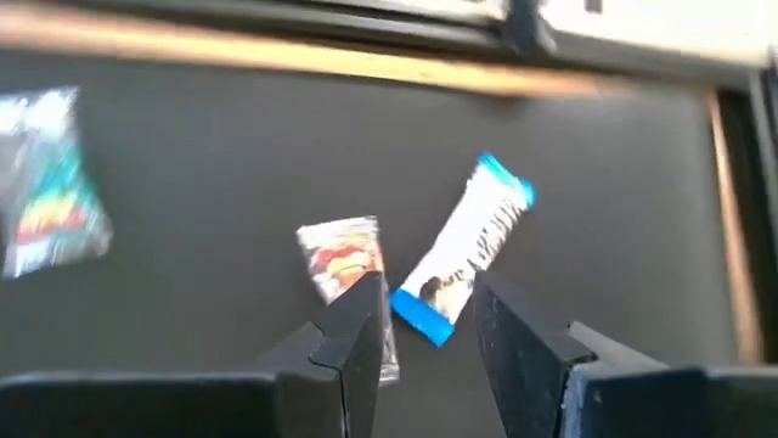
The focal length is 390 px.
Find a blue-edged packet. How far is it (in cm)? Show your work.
Pixel: (430, 298)
Edges: (415, 326), (511, 173)
Span in the image = √((511 - 415)² + (326 - 173)²) = 181 px
Actual span ≈ 9.3 cm
Depth = focal length × actual span / span in the image = 390 × 9.3 / 181 = 20.0 cm
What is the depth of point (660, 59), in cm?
23.3
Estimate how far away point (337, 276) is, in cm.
18.4
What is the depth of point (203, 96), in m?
0.20
